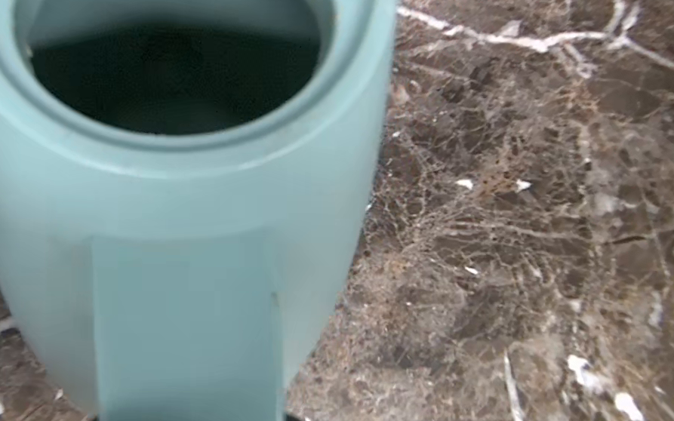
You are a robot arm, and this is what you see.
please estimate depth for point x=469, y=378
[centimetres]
Roughly 25.6 centimeters from the viewpoint.

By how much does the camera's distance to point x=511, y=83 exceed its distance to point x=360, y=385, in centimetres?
Close to 5.0 centimeters.

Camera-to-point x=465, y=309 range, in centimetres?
Point x=465, y=309 sits about 26.1 centimeters away.

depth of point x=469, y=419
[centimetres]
Depth: 25.3 centimeters.

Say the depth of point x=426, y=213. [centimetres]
It's about 26.6 centimeters away.

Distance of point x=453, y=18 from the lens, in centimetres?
Approximately 29.3 centimeters.

